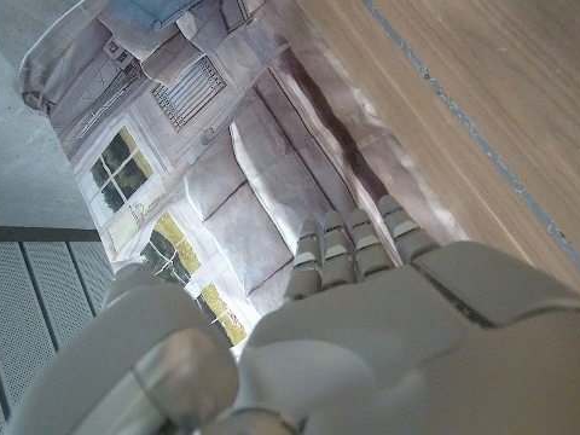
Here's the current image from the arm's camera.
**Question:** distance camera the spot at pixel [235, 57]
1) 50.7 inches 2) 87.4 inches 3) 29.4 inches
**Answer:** 3)

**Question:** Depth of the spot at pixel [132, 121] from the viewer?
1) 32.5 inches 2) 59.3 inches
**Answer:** 1)

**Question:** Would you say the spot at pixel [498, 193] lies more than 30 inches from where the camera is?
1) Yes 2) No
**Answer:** 2)

